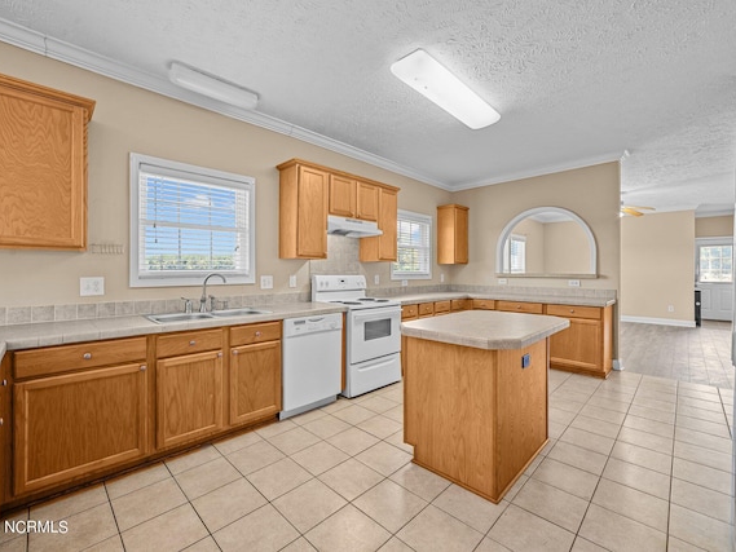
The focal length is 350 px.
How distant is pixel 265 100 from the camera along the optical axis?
9.99 ft

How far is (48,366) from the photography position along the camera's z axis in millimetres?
1839

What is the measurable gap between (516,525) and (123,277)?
295cm

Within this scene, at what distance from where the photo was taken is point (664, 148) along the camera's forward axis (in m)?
4.14

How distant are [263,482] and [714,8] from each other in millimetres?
3763

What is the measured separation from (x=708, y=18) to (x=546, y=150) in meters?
2.23

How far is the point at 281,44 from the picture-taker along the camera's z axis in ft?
7.56

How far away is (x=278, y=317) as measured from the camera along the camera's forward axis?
282 centimetres

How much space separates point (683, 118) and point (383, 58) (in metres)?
3.06

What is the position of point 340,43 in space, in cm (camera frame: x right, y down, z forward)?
(-18, -153, 229)

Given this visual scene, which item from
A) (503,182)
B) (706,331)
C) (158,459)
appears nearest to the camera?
(158,459)

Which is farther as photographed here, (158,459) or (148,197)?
(148,197)

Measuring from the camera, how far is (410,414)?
2310 millimetres

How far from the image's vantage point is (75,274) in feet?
7.77

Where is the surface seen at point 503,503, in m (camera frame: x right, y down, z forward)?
(0.74, 1.24, 1.91)

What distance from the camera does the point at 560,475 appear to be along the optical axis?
2.17 meters

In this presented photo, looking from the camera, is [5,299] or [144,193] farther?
[144,193]

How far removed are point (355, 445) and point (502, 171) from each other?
4.35 meters

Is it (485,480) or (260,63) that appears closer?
(485,480)

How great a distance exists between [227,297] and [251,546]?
1976mm

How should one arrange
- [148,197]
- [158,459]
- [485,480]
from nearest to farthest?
[485,480] → [158,459] → [148,197]

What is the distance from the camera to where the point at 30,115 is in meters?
1.99

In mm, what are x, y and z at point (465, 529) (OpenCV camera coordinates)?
(477, 1251, 1725)
